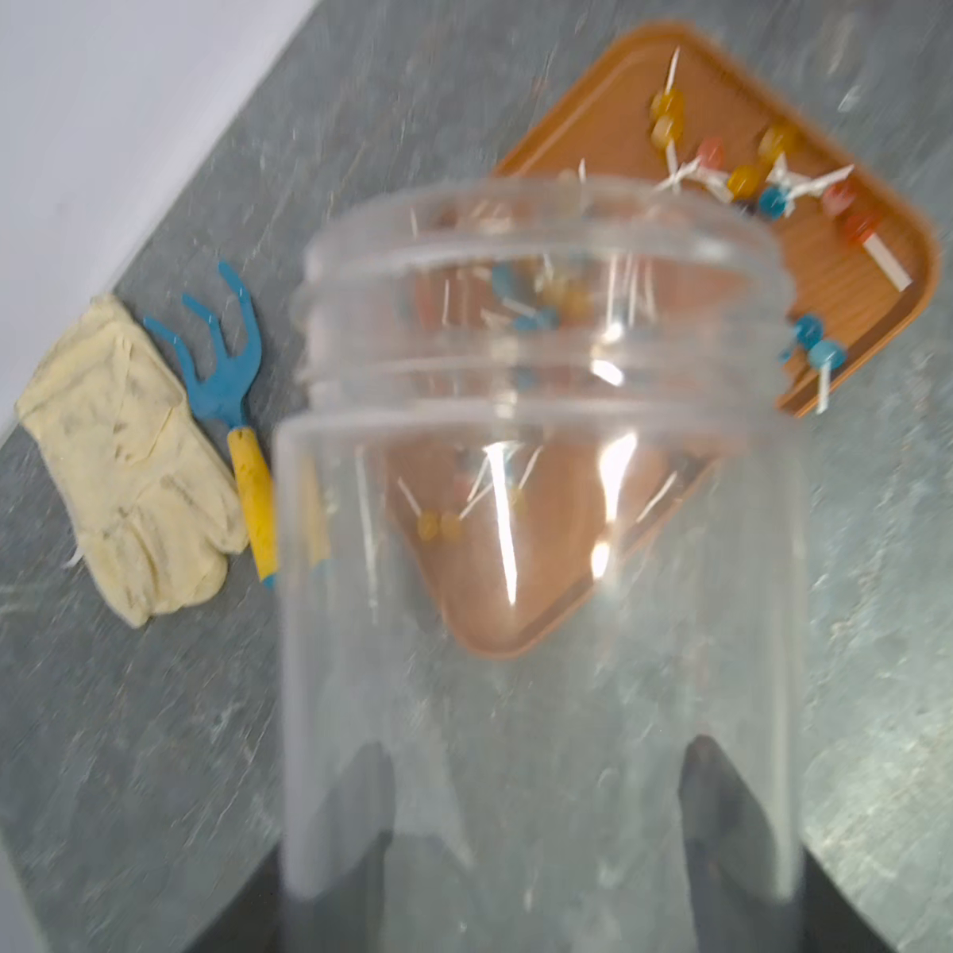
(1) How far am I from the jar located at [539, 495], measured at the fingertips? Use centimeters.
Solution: 4.7 cm
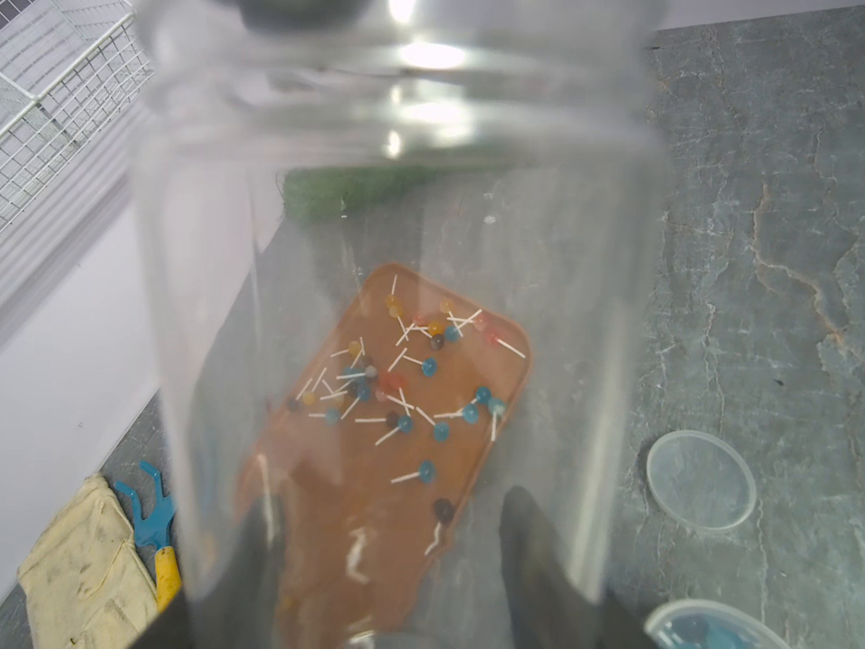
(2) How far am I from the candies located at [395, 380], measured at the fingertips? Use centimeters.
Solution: 28.1 cm
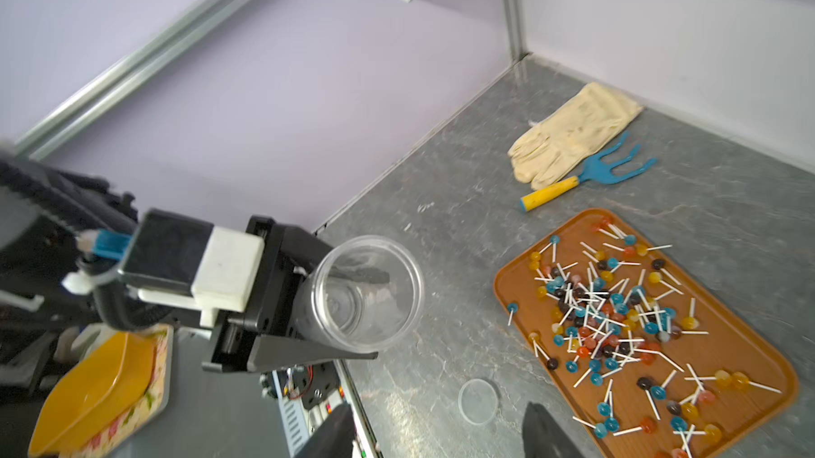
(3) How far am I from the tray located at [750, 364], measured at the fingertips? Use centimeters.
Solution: 44.6 cm
